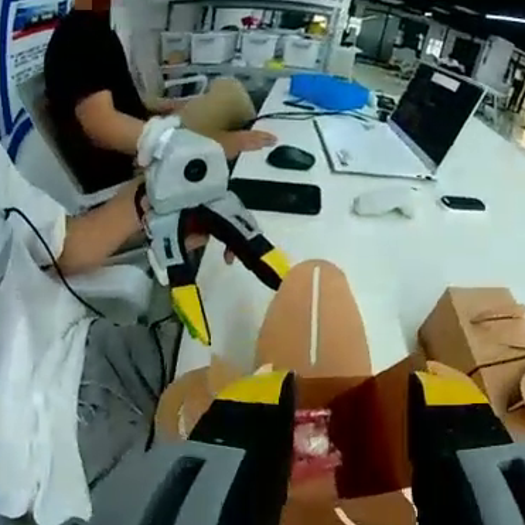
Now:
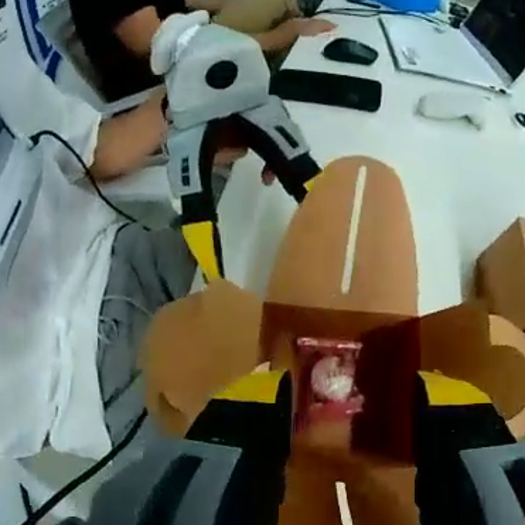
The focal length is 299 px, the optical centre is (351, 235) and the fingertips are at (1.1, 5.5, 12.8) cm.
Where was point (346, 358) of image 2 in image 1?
[319, 422]
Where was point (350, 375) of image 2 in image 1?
[325, 434]
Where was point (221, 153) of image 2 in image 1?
[190, 238]
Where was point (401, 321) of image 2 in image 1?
[360, 382]
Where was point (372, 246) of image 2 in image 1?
[330, 326]
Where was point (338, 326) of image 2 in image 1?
[310, 393]
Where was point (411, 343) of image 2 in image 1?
[371, 397]
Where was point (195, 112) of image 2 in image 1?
[173, 201]
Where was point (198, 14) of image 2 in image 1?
[172, 119]
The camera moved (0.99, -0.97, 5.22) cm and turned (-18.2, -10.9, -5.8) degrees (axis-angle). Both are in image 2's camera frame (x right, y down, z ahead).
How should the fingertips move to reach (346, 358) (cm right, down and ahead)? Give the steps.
Match in image 1: (319, 422)
Lens distortion: too large to triangulate
Depth by eye ≈ 21.9 cm
Right of the camera ≈ -0.4 cm
Down from the camera ≈ 9.6 cm
Offset = (right, down, depth) - fingertips = (-0.4, 9.6, 21.9) - (1.1, 5.5, 12.8) = (-1.5, 4.1, 9.1) cm
Would the fingertips close on that exact spot? no
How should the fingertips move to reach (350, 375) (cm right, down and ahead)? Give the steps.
Match in image 1: (325, 434)
Lens distortion: too large to triangulate
Depth by eye ≈ 20.5 cm
Right of the camera ≈ -0.1 cm
Down from the camera ≈ 10.4 cm
Offset = (right, down, depth) - fingertips = (-0.1, 10.4, 20.5) - (1.1, 5.5, 12.8) = (-1.2, 4.9, 7.7) cm
Would the fingertips close on that exact spot? no
